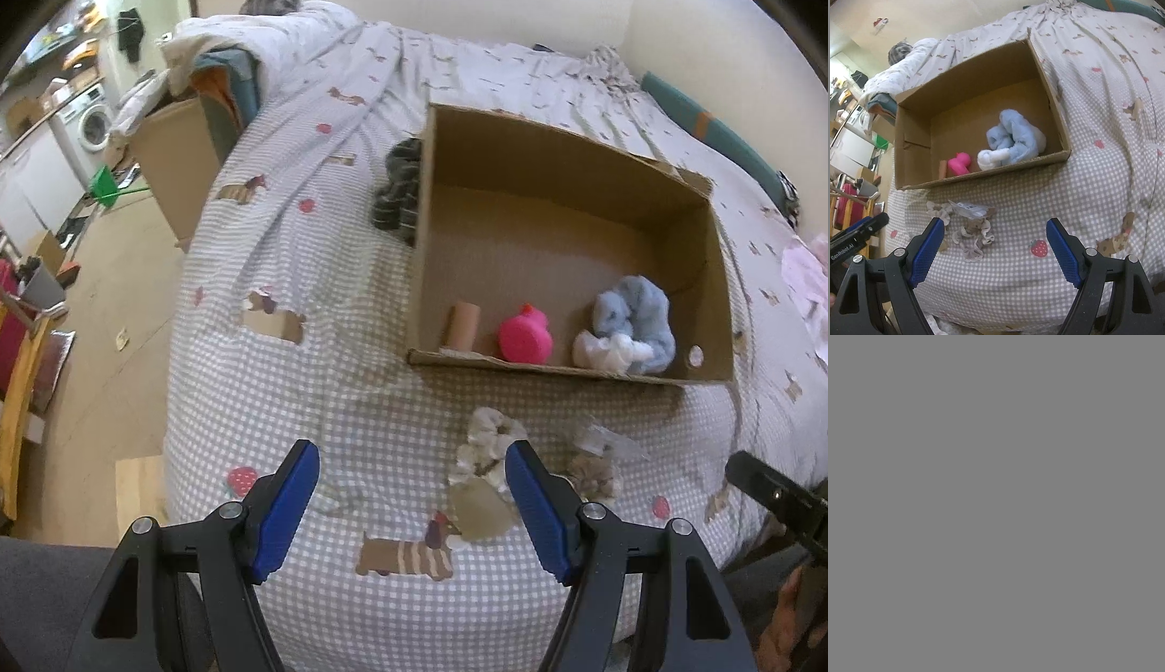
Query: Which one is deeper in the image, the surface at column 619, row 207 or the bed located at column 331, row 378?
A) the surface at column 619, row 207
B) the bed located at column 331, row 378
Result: A
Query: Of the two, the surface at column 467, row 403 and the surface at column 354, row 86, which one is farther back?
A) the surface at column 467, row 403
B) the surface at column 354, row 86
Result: B
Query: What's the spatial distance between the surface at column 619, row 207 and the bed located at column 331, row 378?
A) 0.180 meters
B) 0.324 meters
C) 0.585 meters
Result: B
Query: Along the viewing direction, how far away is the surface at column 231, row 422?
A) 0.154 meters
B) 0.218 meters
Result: B
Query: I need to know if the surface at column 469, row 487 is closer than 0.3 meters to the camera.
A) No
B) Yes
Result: B
